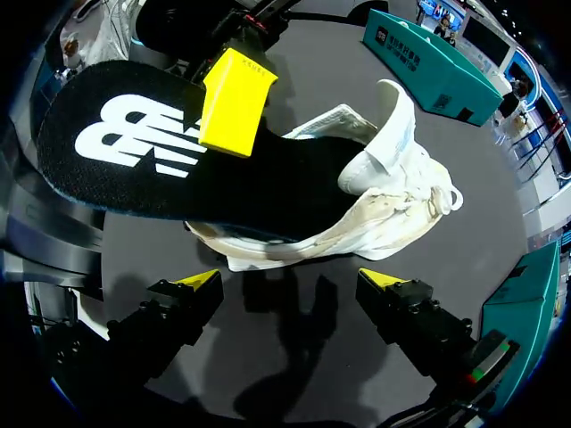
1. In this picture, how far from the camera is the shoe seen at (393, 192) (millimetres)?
Maybe 102 millimetres.
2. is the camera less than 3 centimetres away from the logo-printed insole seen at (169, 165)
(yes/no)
no
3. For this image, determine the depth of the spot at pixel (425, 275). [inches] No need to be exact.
Maybe 7 inches.
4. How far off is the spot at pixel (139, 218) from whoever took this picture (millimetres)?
204 millimetres.
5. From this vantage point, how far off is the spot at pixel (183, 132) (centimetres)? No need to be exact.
It's roughly 6 centimetres from the lens.
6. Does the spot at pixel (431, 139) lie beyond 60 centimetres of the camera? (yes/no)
no
